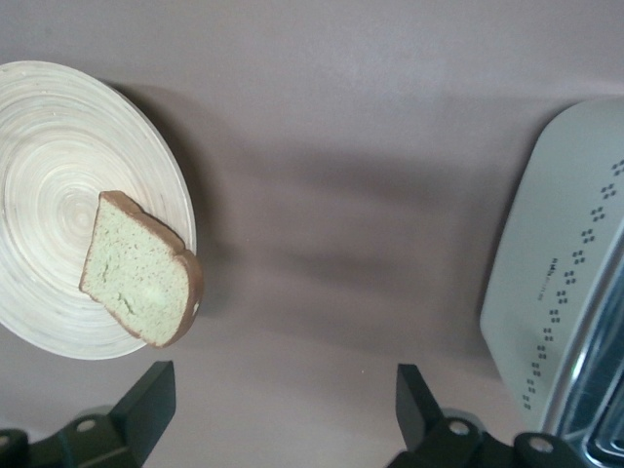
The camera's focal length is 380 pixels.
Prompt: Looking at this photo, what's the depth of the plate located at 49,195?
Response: ~16.9 in

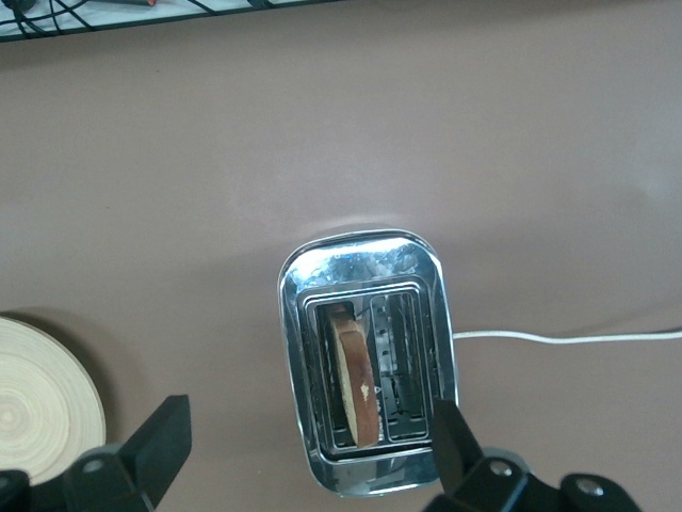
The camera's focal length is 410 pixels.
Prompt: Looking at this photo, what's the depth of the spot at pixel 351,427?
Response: ~14.4 in

